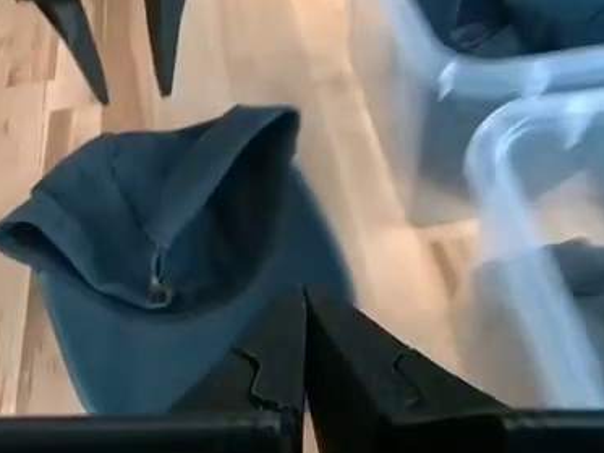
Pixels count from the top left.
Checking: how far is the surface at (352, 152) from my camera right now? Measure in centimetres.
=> 40.0
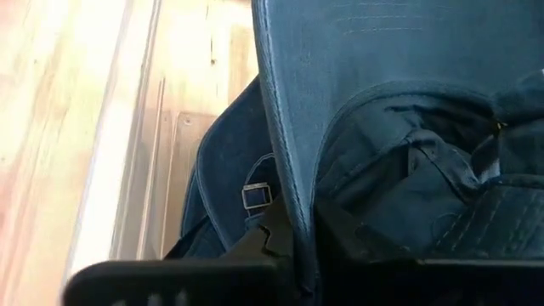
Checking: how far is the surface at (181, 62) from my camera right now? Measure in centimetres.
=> 27.4
